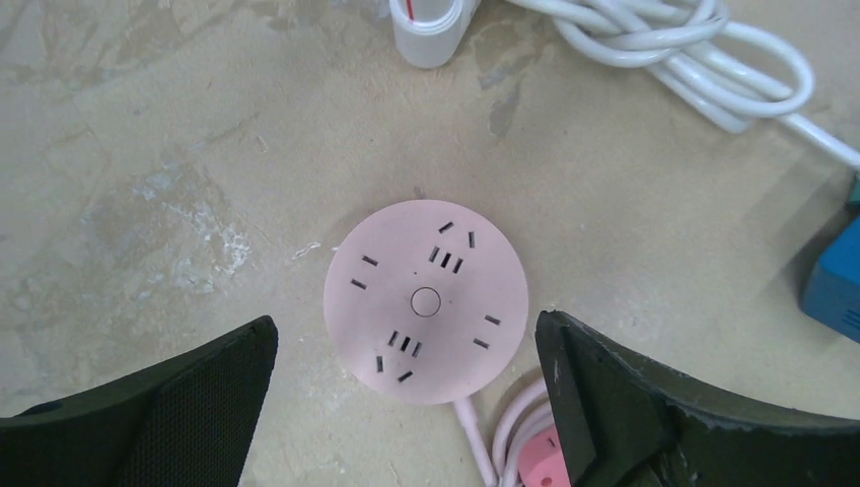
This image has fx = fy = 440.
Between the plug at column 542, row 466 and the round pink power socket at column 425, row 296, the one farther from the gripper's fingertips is the plug.
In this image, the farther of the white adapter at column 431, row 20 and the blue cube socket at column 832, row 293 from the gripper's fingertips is the blue cube socket.
